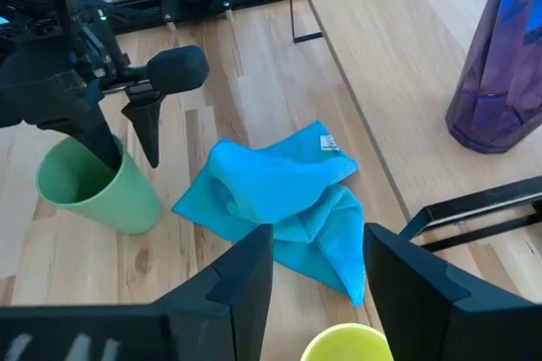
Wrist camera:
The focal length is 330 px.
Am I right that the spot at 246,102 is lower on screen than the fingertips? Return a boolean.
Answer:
false
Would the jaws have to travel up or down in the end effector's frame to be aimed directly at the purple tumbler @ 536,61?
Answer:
up
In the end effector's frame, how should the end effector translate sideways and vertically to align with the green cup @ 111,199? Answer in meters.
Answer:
left by 0.186 meters / down by 0.072 meters
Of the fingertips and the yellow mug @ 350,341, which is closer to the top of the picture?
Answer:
the fingertips
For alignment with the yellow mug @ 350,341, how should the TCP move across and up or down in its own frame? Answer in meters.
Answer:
right by 0.039 meters / down by 0.165 meters
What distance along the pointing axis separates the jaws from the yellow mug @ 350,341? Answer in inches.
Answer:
4.4 inches
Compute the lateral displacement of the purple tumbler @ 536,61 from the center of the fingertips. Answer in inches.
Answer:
right by 5.2 inches
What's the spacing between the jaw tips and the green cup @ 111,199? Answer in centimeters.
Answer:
27.8 centimeters
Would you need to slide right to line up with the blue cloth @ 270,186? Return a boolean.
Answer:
false
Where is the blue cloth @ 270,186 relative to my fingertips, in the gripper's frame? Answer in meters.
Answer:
left by 0.034 meters / down by 0.079 meters / forward by 0.247 meters
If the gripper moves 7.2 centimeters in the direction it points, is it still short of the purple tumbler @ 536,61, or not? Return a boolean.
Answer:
true
